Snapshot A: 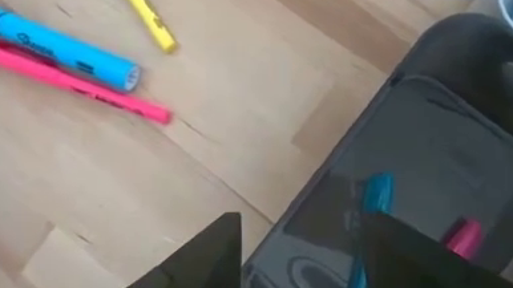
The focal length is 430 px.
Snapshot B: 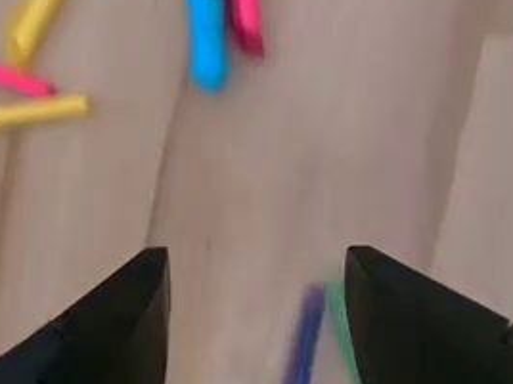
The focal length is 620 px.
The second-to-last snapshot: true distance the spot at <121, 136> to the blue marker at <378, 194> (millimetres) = 165
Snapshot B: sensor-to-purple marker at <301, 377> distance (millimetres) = 310
